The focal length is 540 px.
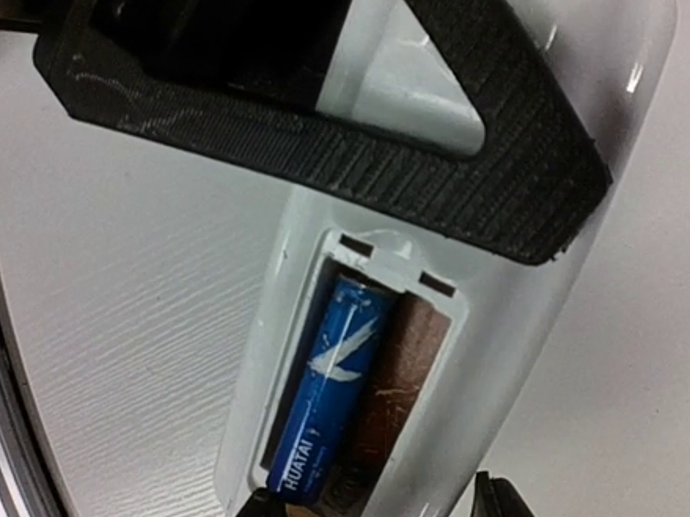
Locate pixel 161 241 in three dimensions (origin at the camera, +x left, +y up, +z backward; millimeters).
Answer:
(104, 9, -294)

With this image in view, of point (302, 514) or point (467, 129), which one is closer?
point (467, 129)

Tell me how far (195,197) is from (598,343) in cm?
23.3

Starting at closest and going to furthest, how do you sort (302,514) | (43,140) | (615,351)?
1. (302,514)
2. (615,351)
3. (43,140)

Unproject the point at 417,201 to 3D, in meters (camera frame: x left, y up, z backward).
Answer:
(-0.008, 0.007, -0.062)

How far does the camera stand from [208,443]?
0.881 ft

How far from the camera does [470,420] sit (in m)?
0.08

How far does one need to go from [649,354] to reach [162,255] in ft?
0.89

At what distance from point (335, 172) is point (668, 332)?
0.26 meters

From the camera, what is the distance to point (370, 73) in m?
0.07

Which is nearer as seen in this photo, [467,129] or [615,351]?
[467,129]

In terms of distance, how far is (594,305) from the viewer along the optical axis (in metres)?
0.26

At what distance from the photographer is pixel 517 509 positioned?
8.0 cm

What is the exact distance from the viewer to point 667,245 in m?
0.26

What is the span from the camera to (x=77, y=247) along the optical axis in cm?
30.0

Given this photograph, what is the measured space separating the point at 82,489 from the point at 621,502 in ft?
0.97

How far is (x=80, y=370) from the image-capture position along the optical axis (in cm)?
28.4

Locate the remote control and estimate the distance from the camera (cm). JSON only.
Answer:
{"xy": [521, 313], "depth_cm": 7.1}
